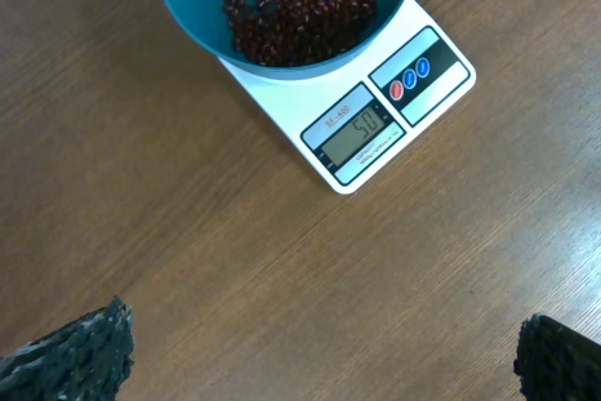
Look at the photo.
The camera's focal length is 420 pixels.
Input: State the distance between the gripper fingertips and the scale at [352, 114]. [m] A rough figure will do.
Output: 0.26 m
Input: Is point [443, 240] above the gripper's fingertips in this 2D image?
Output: yes
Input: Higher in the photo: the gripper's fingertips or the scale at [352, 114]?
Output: the scale at [352, 114]
